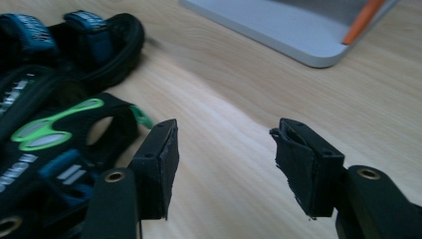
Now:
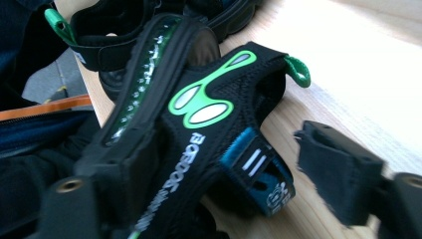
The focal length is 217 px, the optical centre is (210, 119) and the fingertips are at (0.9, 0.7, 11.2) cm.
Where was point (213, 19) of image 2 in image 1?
[89, 74]
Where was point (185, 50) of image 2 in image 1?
[44, 95]
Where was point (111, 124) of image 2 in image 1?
out of view
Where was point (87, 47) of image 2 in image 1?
out of view
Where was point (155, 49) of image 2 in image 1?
[13, 91]
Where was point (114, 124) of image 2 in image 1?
out of view
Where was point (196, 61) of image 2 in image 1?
[57, 103]
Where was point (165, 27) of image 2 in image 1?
[30, 75]
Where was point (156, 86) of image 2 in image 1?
[6, 120]
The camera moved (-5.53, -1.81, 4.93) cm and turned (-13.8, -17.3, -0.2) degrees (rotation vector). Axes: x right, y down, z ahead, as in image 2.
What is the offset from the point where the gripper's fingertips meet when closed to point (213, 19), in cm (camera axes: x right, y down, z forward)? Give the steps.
Same point in image 1: (89, 74)
Lens distortion: small
Corrected for the turn = (89, 74) rotated by (13.8, 17.3, 0.2) degrees = (159, 24)
Disparity in x = 159 - 213 = -54 px
Pixels from centre = 159 - 210 = -51 px
Depth = (focal length · move right - pixels from centre · move ahead) / disparity = (217 · (-5.53) - (-51) · 4.93) / (-54) = (-1200.01 - (-251.43)) / (-54) = -948.58 / (-54) = 17.6 cm
Right of the camera = (x - centre x) · depth / focal length = (213 - 210) · 17.6 / 217 = 0.2 cm
Down from the camera = (y - centre y) · depth / focal length = (19 - 119) · 17.6 / 217 = -8.1 cm
Offset = (right, down, depth) - fingertips = (0.2, -8.1, 17.6) - (0.9, 0.7, 11.2) = (-0.7, -8.8, 6.4) cm
Is that point where the fingertips would close? no
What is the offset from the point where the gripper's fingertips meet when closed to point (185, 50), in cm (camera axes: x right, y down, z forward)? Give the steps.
Same point in image 1: (44, 95)
Lens distortion: small
Corrected for the turn = (44, 95) rotated by (13.8, 17.3, 0.2) degrees = (125, 47)
Disparity in x = 125 - 185 = -60 px
Pixels from centre = 125 - 210 = -85 px
Depth = (focal length · move right - pixels from centre · move ahead) / disparity = (217 · (-5.53) - (-85) · 4.93) / (-60) = (-1200.01 - (-419.05)) / (-60) = -780.96 / (-60) = 13.0 cm
Right of the camera = (x - centre x) · depth / focal length = (185 - 210) · 13.0 / 217 = -1.5 cm
Down from the camera = (y - centre y) · depth / focal length = (50 - 119) · 13.0 / 217 = -4.1 cm
Offset = (right, down, depth) - fingertips = (-1.5, -4.1, 13.0) - (0.9, 0.7, 11.2) = (-2.4, -4.8, 1.8) cm
Is that point where the fingertips would close? no
